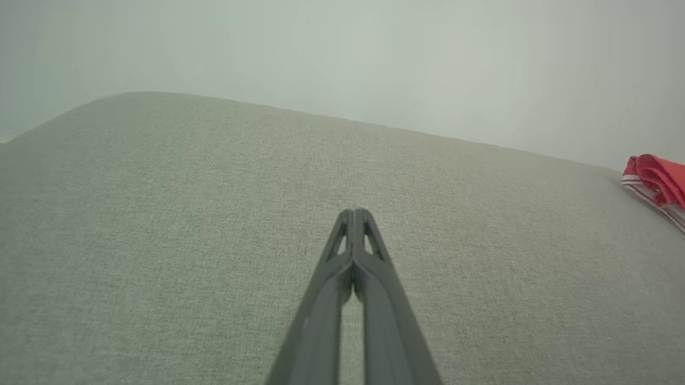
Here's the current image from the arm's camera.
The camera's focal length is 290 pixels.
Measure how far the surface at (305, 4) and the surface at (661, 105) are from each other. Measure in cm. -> ~87 cm.
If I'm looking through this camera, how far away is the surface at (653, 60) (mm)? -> ~596 mm.
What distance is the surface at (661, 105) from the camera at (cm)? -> ~65 cm.
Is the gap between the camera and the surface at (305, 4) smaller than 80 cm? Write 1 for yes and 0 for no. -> 1
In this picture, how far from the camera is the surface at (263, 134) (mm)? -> ~335 mm.
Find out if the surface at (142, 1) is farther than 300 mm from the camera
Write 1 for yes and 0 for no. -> 1
